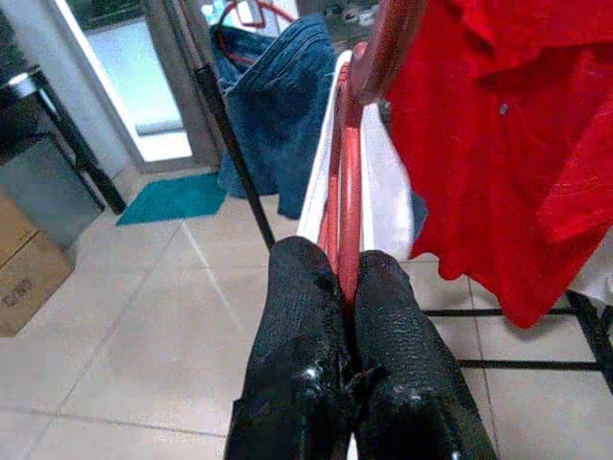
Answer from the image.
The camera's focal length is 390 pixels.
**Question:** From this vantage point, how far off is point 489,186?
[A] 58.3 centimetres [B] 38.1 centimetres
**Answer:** A

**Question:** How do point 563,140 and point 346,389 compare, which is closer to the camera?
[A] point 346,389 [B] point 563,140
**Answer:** A

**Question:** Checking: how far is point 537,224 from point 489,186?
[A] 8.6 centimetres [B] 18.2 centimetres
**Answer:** A

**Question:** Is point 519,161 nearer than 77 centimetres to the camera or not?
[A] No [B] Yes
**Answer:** B

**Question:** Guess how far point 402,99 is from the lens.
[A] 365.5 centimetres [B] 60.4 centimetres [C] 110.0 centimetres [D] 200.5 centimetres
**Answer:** B

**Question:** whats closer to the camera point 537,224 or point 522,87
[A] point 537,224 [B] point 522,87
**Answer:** B

